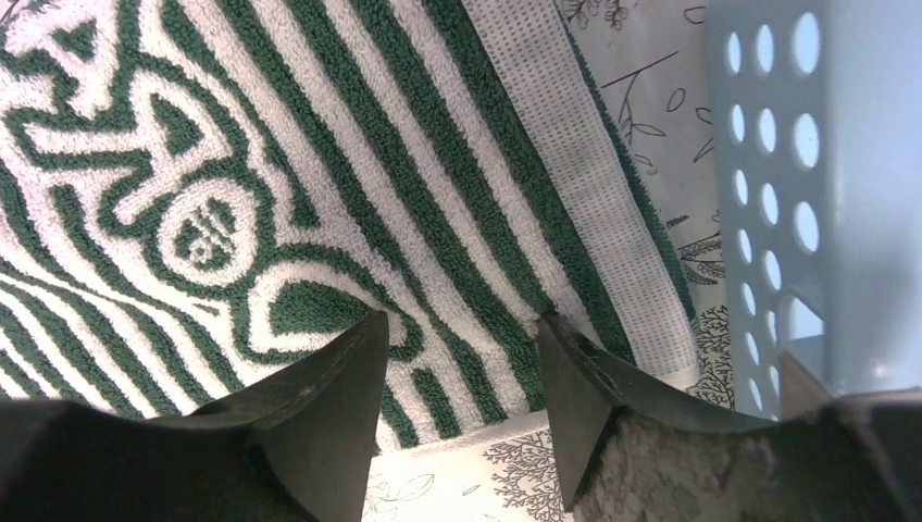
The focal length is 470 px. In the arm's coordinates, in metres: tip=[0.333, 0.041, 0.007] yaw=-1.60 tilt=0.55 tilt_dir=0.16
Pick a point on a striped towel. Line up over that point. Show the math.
Striped towel: at (289, 165)
Going straight down, the gripper lands at: (462, 321)
Offset right in the image ≈ -0.049 m
Offset up in the image ≈ 0.049 m
Image right, in the arm's axes = (cos(yaw), sin(yaw)) = (cos(-1.60), sin(-1.60)) = (-0.029, -1.000)
Image up, in the arm's axes = (-sin(yaw), cos(yaw)) = (1.000, -0.029)
Move = offset right · image right + offset up · image up = -0.049 · (-0.029, -1.000) + 0.049 · (1.000, -0.029) = (0.050, 0.048) m
New position = tip + move = (0.333, 0.041) + (0.050, 0.048) = (0.383, 0.089) m
Distance to move = √(0.050² + 0.048²) = 0.069 m
Already lined up (within 0.02 m)? 0.069 ≥ 0.02, so no
